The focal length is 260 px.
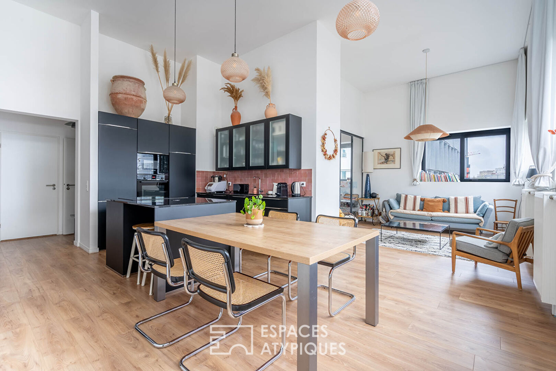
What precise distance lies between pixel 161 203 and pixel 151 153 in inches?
97.9

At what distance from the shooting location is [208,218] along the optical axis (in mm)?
2564

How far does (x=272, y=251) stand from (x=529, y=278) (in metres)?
3.55

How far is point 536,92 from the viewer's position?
10.7 feet

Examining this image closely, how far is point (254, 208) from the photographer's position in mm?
2168

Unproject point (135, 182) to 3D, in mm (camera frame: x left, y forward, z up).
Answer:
(2505, 4555, 51)

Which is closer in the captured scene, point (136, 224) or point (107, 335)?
point (107, 335)

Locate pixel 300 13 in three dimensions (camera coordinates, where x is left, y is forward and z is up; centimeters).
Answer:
(-35, 403, 267)

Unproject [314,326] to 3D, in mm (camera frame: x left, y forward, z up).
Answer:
(-191, 1345, -729)

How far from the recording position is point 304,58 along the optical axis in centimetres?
437

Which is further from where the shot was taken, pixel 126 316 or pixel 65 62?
pixel 65 62

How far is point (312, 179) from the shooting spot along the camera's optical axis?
4281 mm

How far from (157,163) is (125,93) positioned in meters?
1.29

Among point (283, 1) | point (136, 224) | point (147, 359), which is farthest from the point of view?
point (283, 1)

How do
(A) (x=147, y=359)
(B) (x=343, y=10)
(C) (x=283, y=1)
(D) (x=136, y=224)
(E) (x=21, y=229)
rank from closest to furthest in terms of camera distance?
1. (A) (x=147, y=359)
2. (B) (x=343, y=10)
3. (D) (x=136, y=224)
4. (C) (x=283, y=1)
5. (E) (x=21, y=229)

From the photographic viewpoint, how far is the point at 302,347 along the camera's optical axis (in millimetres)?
1336

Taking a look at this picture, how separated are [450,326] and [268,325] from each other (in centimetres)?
143

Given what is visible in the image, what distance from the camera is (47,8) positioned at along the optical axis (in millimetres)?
3953

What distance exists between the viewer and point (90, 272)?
3189 mm

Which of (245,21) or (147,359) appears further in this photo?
(245,21)

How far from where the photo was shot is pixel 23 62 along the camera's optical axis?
387 cm

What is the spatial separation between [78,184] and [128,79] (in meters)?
2.01

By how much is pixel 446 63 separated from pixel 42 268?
26.1ft
